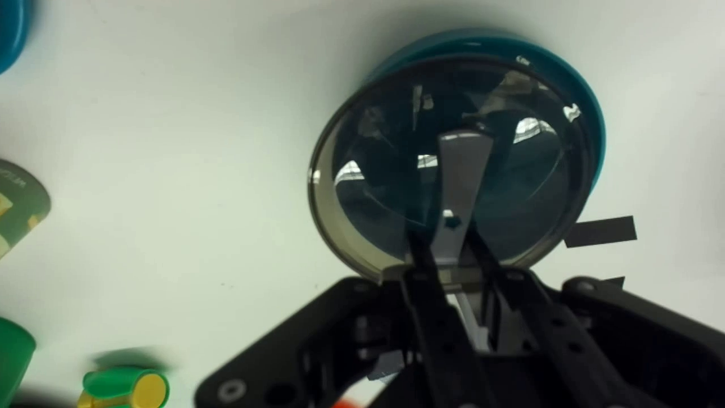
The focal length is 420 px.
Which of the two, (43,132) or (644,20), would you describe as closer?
(644,20)

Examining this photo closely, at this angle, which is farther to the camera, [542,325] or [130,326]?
[130,326]

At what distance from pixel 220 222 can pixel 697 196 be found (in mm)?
260

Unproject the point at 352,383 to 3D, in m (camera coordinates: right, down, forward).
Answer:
(-0.003, 0.050, 0.116)

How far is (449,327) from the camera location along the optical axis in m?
0.096

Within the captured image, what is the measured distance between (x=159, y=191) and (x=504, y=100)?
186 mm

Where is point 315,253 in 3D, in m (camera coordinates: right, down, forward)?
(-0.030, 0.029, 0.254)

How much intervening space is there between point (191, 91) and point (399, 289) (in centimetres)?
13.8

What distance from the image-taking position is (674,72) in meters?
0.179

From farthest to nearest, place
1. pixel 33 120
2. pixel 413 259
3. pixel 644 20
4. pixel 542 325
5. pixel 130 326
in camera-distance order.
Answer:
pixel 130 326
pixel 33 120
pixel 644 20
pixel 413 259
pixel 542 325

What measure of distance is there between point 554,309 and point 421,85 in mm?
82

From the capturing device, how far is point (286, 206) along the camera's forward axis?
9.17 inches

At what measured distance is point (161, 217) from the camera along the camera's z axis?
0.241m

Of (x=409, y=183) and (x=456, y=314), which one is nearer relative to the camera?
(x=456, y=314)

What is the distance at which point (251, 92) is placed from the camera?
0.193m

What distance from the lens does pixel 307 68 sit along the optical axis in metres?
0.186

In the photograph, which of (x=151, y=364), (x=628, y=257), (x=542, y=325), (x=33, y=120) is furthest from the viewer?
(x=151, y=364)

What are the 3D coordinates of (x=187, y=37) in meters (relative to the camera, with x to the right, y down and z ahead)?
(-0.076, -0.073, 0.180)

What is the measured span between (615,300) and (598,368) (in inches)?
1.53

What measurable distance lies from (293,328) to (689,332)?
95mm

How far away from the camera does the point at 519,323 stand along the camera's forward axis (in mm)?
101

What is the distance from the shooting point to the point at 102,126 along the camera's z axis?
0.677 feet

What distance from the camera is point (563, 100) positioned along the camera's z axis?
145 mm
